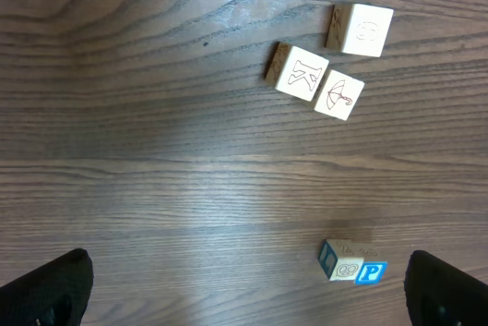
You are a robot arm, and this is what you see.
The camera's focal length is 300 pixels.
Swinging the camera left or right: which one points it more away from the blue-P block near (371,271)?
left

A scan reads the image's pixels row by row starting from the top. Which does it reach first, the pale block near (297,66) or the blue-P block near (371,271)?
the pale block

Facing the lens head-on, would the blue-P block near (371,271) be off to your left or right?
left

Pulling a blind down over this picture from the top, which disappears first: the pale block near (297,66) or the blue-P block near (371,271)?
the pale block

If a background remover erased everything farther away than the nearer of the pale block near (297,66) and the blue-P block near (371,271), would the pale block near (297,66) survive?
yes

